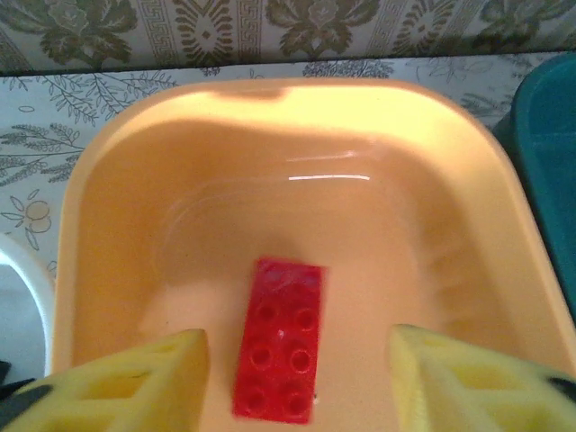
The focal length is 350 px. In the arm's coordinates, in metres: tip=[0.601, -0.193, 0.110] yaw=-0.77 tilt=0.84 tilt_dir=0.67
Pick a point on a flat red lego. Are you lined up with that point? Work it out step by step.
Flat red lego: pixel (279, 340)
Spot straight below the gripper: (278, 349)
Gap right in the picture ≈ 0.000 m
Gap up in the picture ≈ 0.003 m
Picture right, in the arm's axes = (cos(yaw), sin(yaw)) = (cos(-0.77), sin(-0.77)) = (0.718, -0.696)
Picture up, in the arm's axes = (-sin(yaw), cos(yaw)) = (0.696, 0.718)
Move = gap right * picture right + gap up * picture up = 0.000 * (0.718, -0.696) + 0.003 * (0.696, 0.718) = (0.002, 0.002) m
Goal = tip + move = (0.601, -0.193) + (0.002, 0.002) = (0.603, -0.191) m
Length of the move = sqrt(0.002^2 + 0.002^2) = 0.003 m
Lined up (within 0.02 m)? 0.003 < 0.02, so yes
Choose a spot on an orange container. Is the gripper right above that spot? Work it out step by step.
Orange container: pixel (379, 225)
Spot straight below the gripper: (278, 349)
Gap right in the picture ≈ 0.055 m
Gap up in the picture ≈ 0.061 m
Picture right, in the arm's axes = (cos(yaw), sin(yaw)) = (cos(-0.77), sin(-0.77)) = (0.718, -0.696)
Picture up, in the arm's axes = (-sin(yaw), cos(yaw)) = (0.696, 0.718)
Move = gap right * picture right + gap up * picture up = 0.055 * (0.718, -0.696) + 0.061 * (0.696, 0.718) = (0.082, 0.006) m
Goal = tip + move = (0.601, -0.193) + (0.082, 0.006) = (0.683, -0.187) m
Length of the move = sqrt(0.082^2 + 0.006^2) = 0.082 m
Lined up (within 0.02 m)? 0.082 >= 0.02, so no
